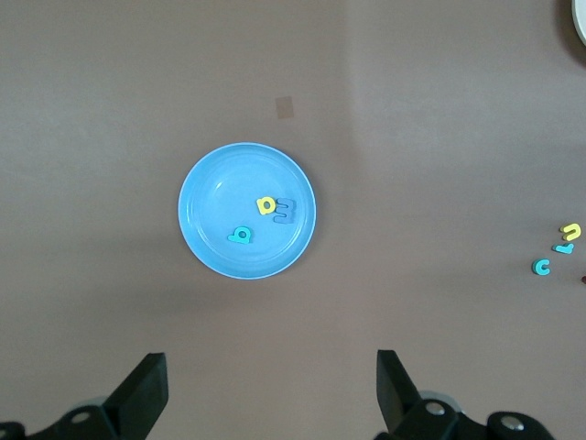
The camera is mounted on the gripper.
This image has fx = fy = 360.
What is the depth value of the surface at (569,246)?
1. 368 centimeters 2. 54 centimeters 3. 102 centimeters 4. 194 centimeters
2. 54 centimeters

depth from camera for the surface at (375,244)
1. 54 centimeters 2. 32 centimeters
1. 54 centimeters

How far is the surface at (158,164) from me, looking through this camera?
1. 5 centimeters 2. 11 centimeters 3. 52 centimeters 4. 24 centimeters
3. 52 centimeters

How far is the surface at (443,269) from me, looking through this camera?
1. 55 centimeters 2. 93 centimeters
1. 55 centimeters

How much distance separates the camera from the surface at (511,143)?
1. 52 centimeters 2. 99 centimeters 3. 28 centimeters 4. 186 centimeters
1. 52 centimeters

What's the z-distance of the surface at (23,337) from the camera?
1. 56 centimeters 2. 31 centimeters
1. 56 centimeters

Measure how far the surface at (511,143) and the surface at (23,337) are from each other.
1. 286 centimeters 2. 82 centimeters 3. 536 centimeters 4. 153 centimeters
2. 82 centimeters

